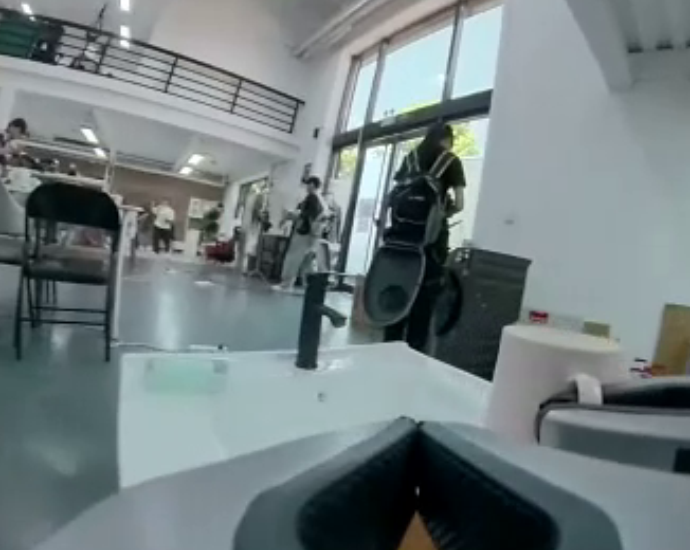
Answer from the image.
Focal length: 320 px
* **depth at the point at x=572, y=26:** 192 cm
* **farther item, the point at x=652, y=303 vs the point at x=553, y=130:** the point at x=553, y=130
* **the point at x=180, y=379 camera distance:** 43 cm
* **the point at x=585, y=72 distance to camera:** 188 cm
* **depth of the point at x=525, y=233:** 232 cm
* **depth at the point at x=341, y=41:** 523 cm
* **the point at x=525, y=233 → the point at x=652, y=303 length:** 113 cm
